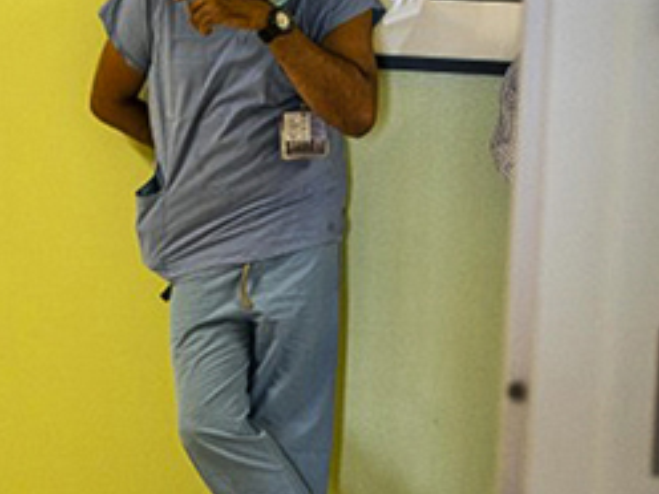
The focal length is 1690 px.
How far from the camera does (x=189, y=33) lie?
3.25 m

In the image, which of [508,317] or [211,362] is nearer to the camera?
[508,317]

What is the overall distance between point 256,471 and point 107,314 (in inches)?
26.7

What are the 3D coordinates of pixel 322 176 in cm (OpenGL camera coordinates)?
(-1, 14, -336)

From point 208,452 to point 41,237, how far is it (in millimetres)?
752

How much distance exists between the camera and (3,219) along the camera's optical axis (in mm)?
3706

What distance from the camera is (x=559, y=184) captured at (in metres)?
1.26

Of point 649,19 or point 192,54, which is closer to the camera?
point 649,19

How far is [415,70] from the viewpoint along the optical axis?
359cm

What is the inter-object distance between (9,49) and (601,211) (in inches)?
101

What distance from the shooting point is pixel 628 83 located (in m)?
1.24

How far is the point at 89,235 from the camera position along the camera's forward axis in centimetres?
370

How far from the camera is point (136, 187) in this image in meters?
3.69

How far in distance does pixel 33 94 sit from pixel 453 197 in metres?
0.94

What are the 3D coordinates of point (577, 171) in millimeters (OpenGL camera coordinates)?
(181, 56, -1255)

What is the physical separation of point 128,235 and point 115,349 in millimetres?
262

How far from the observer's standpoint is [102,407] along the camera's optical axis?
376 cm

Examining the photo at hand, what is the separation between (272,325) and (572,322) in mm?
2046

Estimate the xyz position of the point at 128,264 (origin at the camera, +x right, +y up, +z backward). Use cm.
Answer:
(-44, -4, -371)

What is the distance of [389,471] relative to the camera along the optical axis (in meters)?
3.74

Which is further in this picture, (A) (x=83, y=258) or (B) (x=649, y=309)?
(A) (x=83, y=258)
